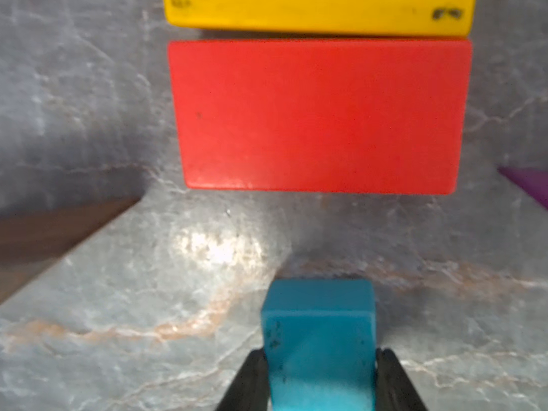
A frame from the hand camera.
Input: If you measured the red block with a tape, what would you get along its longest side?
Output: It's about 6 cm long.
Input: How far is the red block from where the picture was taken?
Output: The camera is 7 cm from the red block.
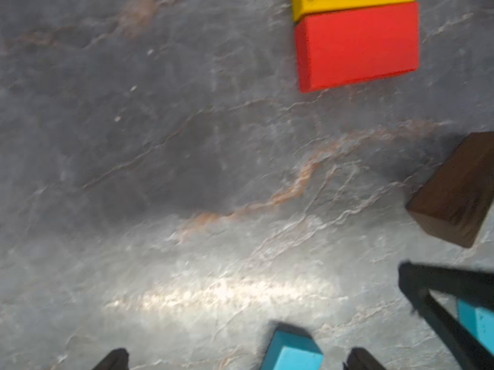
Input: How far is the red block at (355, 45) from where the picture was taken?
Output: The camera is 13 cm from the red block at (355, 45).
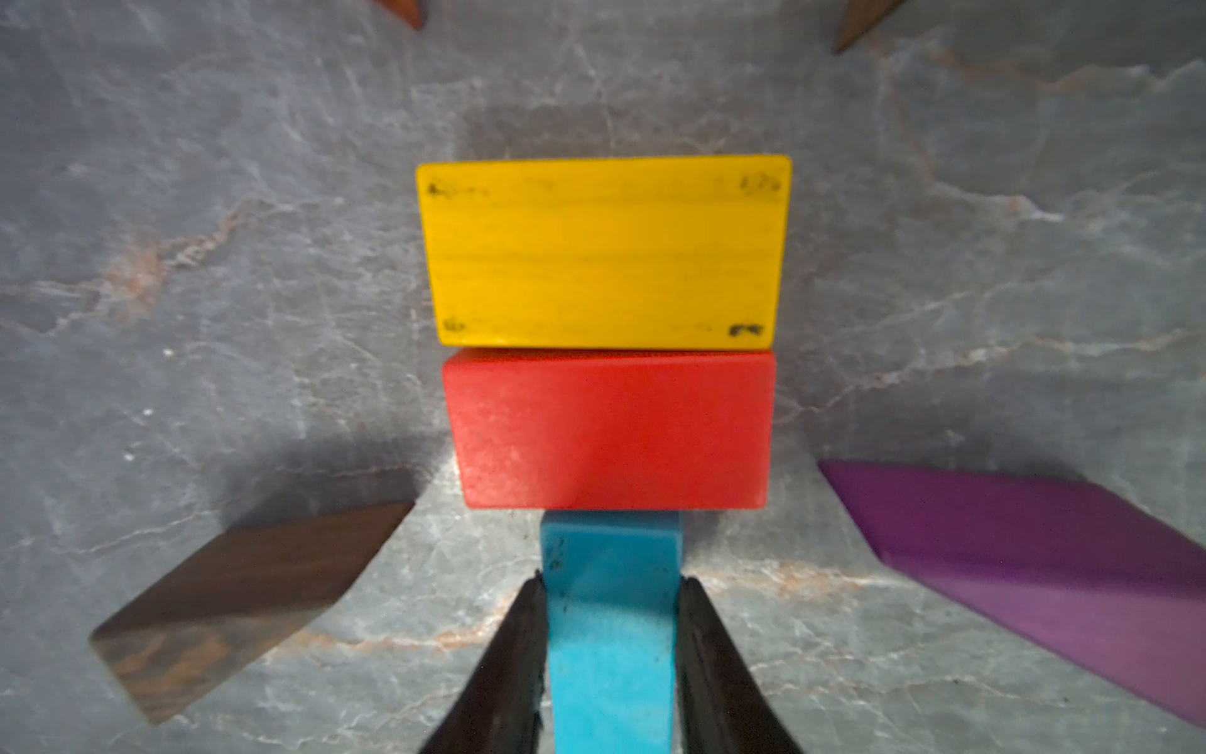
Input: How far is the yellow block at (580, 252) from where the picture was taken?
Output: The camera is 7 cm from the yellow block at (580, 252).
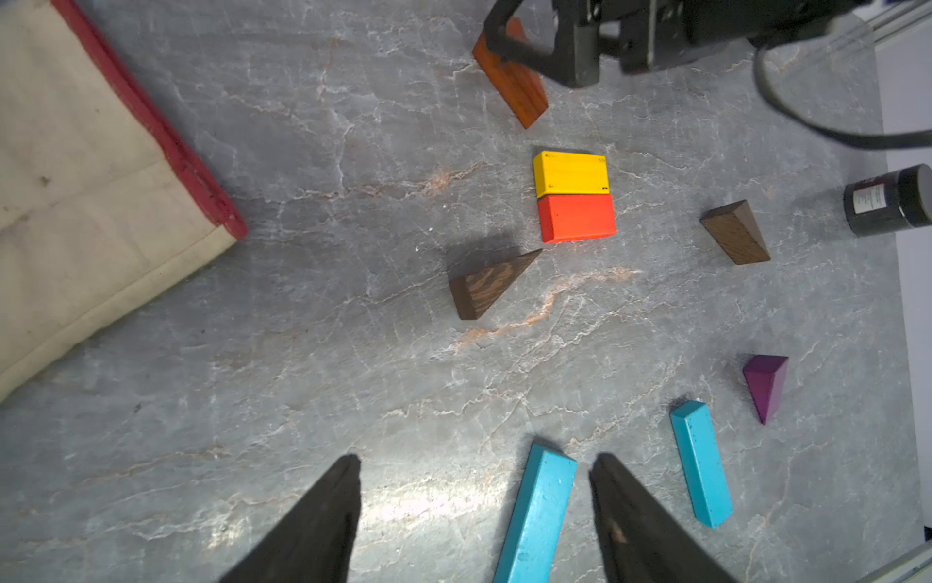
Input: How far is the red rectangular block at (577, 217) from where the picture was taken?
Output: The camera is 24 cm from the red rectangular block at (577, 217).
